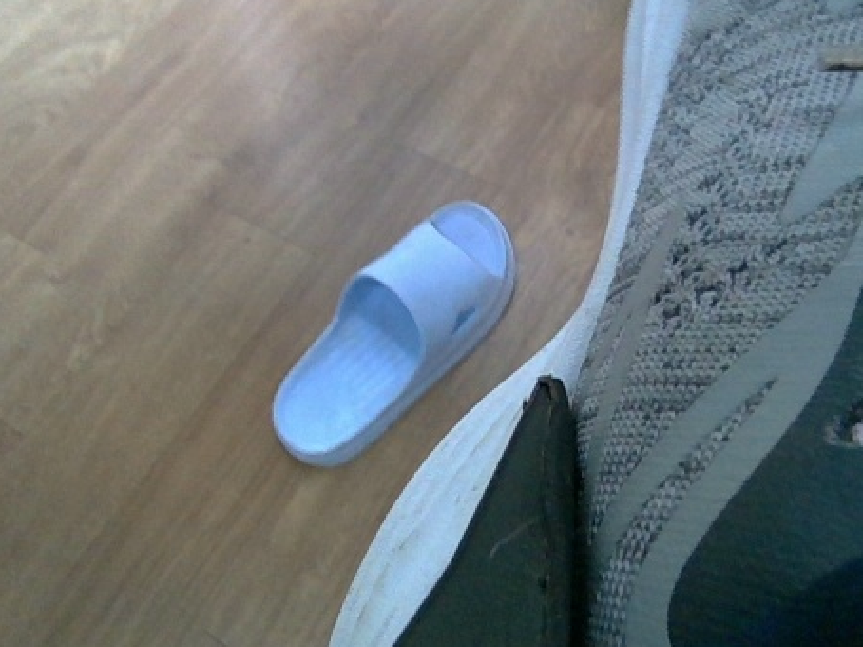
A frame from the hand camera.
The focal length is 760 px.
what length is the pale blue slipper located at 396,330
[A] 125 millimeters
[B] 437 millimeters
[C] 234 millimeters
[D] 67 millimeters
[C] 234 millimeters
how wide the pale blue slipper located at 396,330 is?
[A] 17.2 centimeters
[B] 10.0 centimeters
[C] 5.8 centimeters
[B] 10.0 centimeters
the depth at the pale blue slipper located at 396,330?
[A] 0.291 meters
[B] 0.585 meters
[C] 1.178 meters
[B] 0.585 meters
